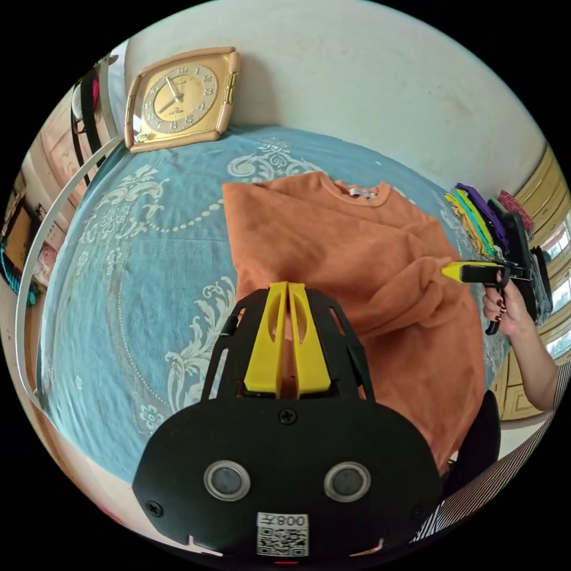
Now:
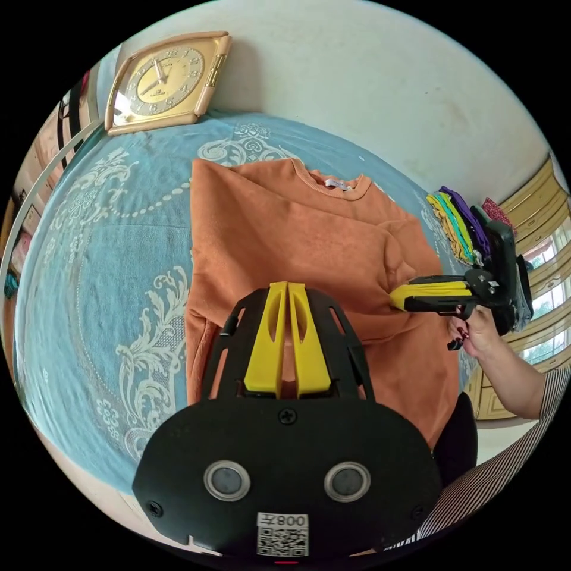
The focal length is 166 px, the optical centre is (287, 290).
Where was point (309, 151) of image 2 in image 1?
[330, 161]
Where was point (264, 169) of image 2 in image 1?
[294, 184]
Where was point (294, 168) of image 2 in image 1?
[320, 180]
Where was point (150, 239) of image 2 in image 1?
[194, 252]
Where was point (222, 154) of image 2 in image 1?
[251, 170]
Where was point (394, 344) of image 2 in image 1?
[424, 341]
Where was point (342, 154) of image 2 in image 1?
[360, 162]
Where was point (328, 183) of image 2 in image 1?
[352, 192]
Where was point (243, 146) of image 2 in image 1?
[269, 161]
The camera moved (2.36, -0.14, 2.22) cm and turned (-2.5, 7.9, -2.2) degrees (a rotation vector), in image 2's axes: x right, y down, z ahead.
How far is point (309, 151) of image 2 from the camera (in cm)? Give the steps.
Same point in image 1: (330, 161)
Lens distortion: too large to triangulate
Depth by eye ≈ 34.5 cm
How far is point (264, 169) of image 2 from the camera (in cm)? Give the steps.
Same point in image 1: (294, 184)
Lens distortion: too large to triangulate
Depth by eye ≈ 25.3 cm
